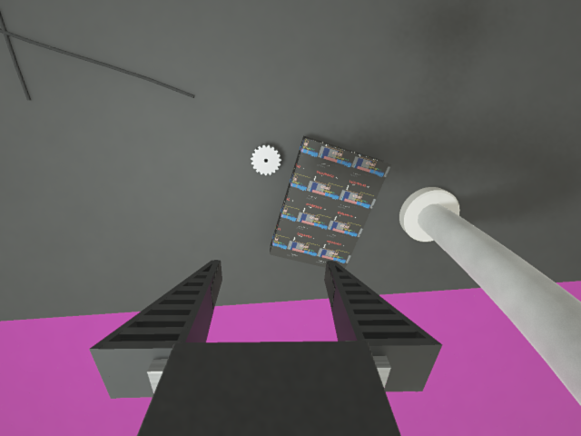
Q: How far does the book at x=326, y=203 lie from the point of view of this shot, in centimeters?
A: 39.5 cm.
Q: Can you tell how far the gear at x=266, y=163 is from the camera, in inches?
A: 14.8 in.
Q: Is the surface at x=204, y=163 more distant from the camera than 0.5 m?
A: No.
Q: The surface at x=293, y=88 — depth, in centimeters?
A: 35.8 cm.
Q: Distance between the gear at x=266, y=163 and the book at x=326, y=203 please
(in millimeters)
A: 106 mm.
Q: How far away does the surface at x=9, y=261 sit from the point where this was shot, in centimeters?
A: 44.3 cm.
